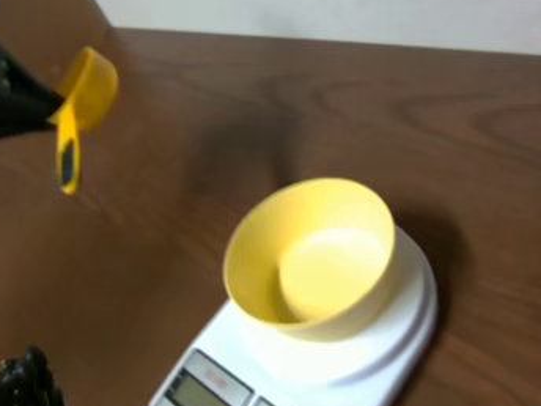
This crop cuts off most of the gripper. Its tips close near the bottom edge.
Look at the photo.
How far laterally do the gripper fingers have to travel to be aligned with the display? Round it.
Answer:
0.07 metres left
From the wrist camera view, how far is the yellow scoop at column 87, row 90 from the fingertips? Round it.
Answer:
0.33 metres
Need to align with the scale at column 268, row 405: what's my horizontal and vertical correction? Round it.
Answer:
0.02 metres left and 0.19 metres down
